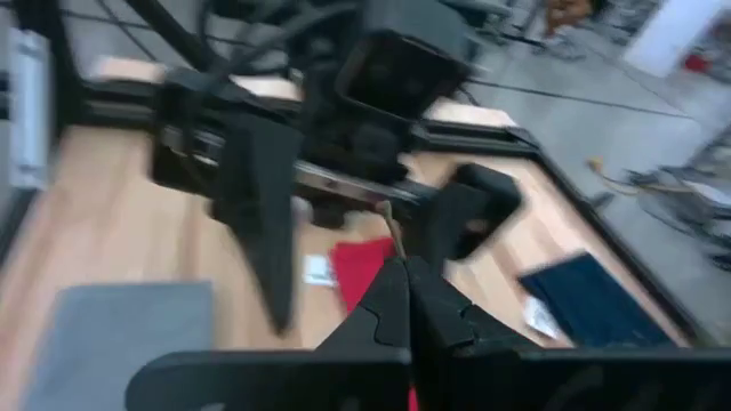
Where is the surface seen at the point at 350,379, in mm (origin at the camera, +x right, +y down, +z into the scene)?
(-2, 16, 35)

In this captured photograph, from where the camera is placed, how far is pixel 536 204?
602mm

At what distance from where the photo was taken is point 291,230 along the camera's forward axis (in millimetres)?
136

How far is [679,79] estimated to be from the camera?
500.3 cm

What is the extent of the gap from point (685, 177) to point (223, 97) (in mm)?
3860

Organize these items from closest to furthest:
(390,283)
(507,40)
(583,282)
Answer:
1. (390,283)
2. (583,282)
3. (507,40)

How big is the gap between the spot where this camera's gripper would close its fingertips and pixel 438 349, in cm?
4.3

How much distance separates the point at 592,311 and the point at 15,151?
66.3cm

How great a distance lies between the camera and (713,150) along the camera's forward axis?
10.529 ft

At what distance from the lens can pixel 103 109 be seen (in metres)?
0.447

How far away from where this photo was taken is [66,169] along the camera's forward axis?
0.387 m

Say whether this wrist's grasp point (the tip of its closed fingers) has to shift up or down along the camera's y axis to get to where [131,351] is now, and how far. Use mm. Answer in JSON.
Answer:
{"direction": "down", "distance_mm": 90}

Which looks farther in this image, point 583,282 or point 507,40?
point 507,40

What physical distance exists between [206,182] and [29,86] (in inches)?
13.10

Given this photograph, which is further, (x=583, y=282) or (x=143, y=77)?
(x=143, y=77)

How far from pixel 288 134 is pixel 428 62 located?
68mm

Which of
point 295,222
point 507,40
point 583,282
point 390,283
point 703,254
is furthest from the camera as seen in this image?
point 507,40

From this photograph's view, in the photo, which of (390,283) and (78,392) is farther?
(78,392)

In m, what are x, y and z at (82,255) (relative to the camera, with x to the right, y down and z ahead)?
(-0.254, 0.043, 0.328)

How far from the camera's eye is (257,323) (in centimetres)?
33.0

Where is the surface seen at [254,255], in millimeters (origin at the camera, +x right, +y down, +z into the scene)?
(-45, 19, 147)

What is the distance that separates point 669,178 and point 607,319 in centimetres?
329.6

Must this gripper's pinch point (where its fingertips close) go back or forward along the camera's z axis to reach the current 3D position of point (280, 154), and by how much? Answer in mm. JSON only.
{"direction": "forward", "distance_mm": 36}

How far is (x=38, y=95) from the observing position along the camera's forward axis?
363mm

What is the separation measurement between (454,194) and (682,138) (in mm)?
5026

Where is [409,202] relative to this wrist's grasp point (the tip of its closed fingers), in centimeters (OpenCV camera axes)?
(1.2, -2.1, 8.5)

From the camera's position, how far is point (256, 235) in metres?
0.146
